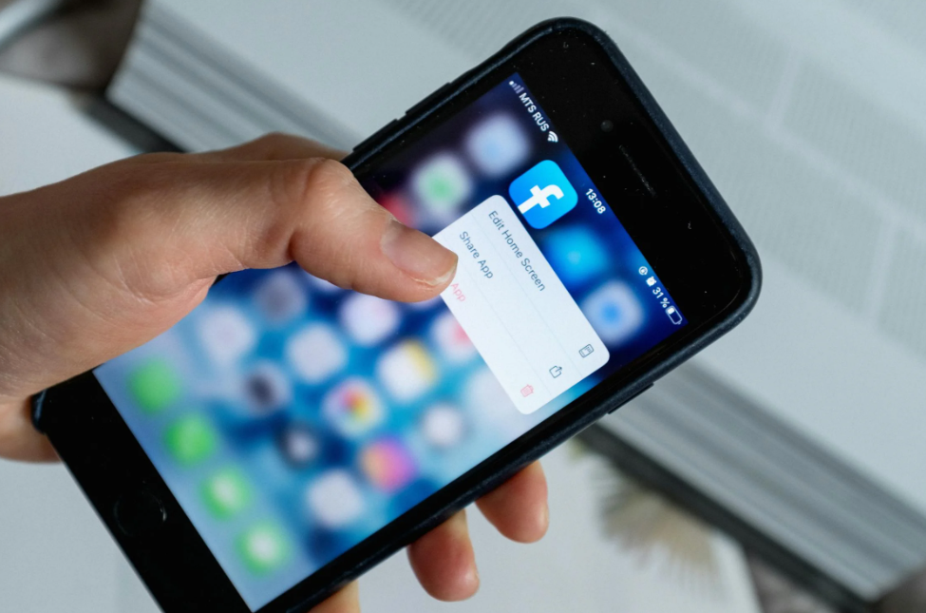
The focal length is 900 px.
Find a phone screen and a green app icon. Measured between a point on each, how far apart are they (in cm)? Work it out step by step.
Phone screen: at (385, 373), depth ≈ 18.0 cm
Green app icon: at (442, 183), depth ≈ 18.0 cm
Offset in the image plane ≈ 4.0 cm
Depth offset = 18.0 - 18.0 = 0.0 cm
Straight-line distance = sqrt(offset in the image plane^2 + depth offset^2) = sqrt(4.0^2 + 0.0^2) = 4.0 cm
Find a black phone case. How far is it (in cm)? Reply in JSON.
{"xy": [650, 374], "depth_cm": 17.0}
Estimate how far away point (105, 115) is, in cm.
24.3
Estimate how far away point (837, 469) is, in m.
0.225
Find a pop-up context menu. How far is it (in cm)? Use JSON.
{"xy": [518, 308], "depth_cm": 17.5}
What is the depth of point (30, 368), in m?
0.173
